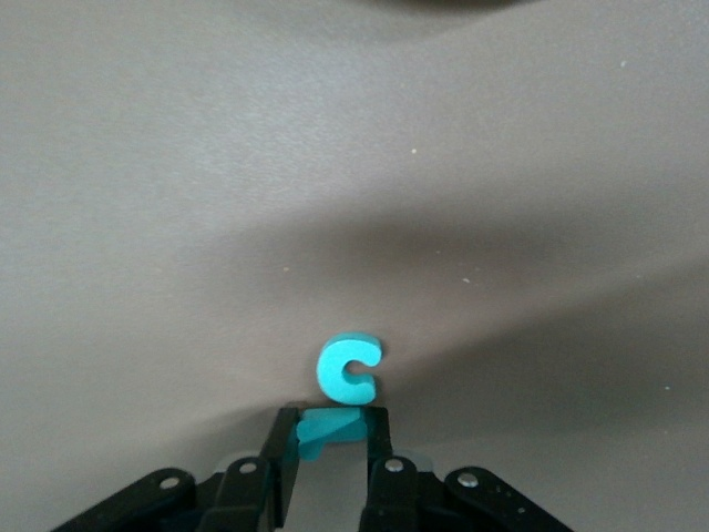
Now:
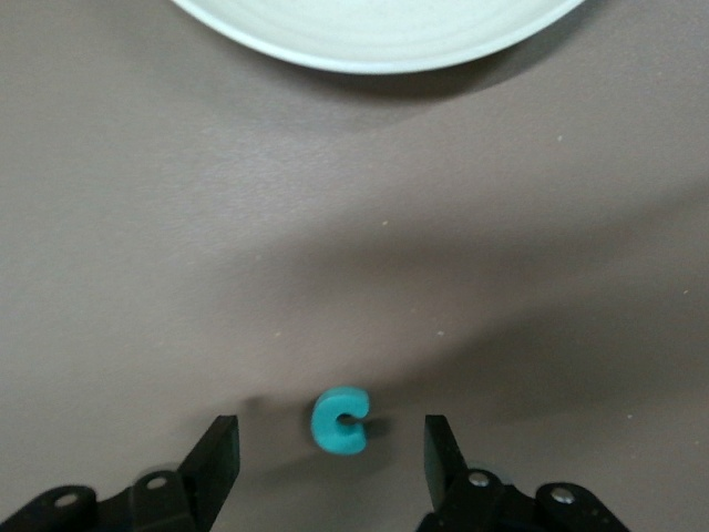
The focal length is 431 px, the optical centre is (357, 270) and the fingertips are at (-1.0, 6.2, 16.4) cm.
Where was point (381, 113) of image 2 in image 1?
[420, 22]
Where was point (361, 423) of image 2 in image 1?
[371, 374]
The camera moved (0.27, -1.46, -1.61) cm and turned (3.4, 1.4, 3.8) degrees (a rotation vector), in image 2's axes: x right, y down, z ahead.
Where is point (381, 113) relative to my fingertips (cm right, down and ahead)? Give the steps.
Same point in image 1: (420, 22)
Lens distortion: small
Corrected for the turn = (420, 22) rotated by (-3.4, -1.4, -3.8) degrees = (392, 52)
Parallax in y = 52 − 113 = -61 px
Pixels from centre = 52 − 270 = -218 px
Depth = (focal length × move down − pixels from centre × move ahead) ÷ parallax = (431 × (-1.46) − (-218) × (-1.61)) ÷ (-61) = (-629.26 − 350.98) ÷ (-61) = -980.24 ÷ (-61) = 16.1 cm
Right of the camera = (x − centre x) × depth ÷ focal length = (381 − 357) × 16.1 ÷ 431 = 0.9 cm
Down from the camera = (y − centre y) × depth ÷ focal length = (113 − 270) × 16.1 ÷ 431 = -5.9 cm
Offset = (right, down, depth) − fingertips = (0.9, -5.9, 16.1) − (-1.0, 6.2, 16.4) = (1.9, -12.1, -0.3) cm
Between the fingers? no
